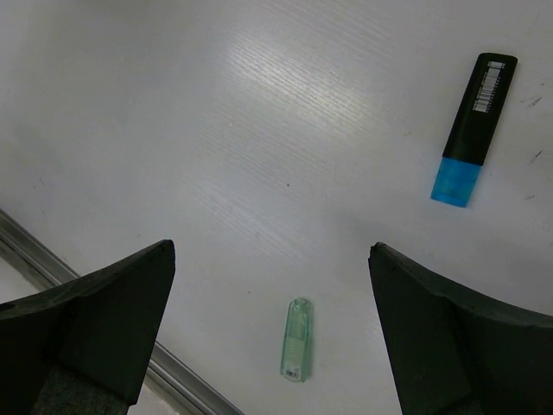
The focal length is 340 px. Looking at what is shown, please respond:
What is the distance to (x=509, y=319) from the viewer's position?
67mm

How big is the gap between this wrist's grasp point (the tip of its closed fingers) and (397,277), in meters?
0.057

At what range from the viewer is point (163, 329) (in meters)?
0.398

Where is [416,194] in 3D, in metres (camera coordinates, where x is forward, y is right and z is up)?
(0.267, 0.105, 0.008)

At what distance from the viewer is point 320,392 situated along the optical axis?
333 mm

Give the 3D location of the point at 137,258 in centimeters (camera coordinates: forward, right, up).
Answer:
(11.7, -5.1, -1.9)

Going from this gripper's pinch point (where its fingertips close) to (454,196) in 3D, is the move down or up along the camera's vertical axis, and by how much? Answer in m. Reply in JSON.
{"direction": "up", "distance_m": 0.025}

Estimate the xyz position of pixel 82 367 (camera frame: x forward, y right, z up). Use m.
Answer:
(0.082, -0.049, -0.040)

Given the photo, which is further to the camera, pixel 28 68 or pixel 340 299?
pixel 28 68

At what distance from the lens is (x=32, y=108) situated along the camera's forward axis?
40.9 cm

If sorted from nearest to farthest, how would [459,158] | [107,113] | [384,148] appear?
[459,158]
[384,148]
[107,113]

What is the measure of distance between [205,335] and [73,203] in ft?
0.747

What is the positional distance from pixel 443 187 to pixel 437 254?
0.187 ft

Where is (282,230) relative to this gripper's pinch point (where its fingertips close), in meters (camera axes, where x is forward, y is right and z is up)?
(0.166, 0.005, -0.004)

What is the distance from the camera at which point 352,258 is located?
29.5 centimetres

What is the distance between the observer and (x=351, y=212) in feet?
0.946

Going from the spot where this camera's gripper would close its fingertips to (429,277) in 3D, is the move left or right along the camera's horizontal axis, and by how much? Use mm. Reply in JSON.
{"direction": "right", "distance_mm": 49}

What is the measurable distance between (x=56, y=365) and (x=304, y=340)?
0.887ft

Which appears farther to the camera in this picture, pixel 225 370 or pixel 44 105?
pixel 44 105

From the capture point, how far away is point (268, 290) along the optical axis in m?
0.333

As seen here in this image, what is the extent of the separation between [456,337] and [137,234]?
371mm

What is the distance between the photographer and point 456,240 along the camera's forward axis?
0.262 metres

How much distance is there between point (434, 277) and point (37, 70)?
0.479 m

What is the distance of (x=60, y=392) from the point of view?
0.075 metres

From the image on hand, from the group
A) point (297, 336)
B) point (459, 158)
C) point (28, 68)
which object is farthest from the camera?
point (28, 68)

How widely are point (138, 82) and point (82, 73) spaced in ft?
0.262

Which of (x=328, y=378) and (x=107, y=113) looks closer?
(x=328, y=378)
